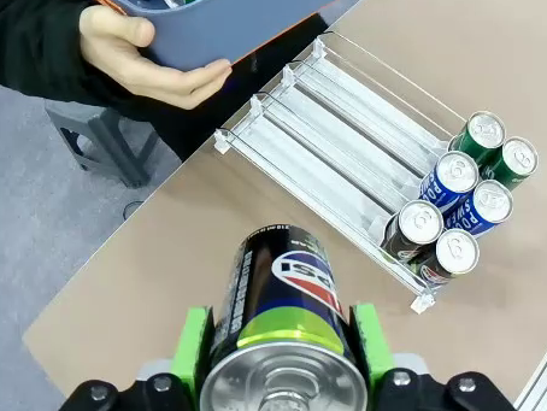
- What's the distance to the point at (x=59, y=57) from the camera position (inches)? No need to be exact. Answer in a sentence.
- The estimated depth of the point at (x=59, y=57) from the camera is 14 inches.
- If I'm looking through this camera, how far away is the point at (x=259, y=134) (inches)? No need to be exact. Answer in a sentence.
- In this image, the depth of the point at (x=259, y=134) is roughly 25 inches.
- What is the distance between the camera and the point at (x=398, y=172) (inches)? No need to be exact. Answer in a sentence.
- The range from the camera to the point at (x=398, y=172) is 24 inches.
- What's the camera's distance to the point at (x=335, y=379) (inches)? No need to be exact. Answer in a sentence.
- The camera is separated from the point at (x=335, y=379) by 4 inches.
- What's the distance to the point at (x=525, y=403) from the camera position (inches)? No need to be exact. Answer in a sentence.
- From the lens, the point at (x=525, y=403) is about 24 inches away.
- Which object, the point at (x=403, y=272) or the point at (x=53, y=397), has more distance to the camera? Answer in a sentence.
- Comparing the point at (x=53, y=397) and the point at (x=403, y=272), the more distant object is the point at (x=53, y=397).
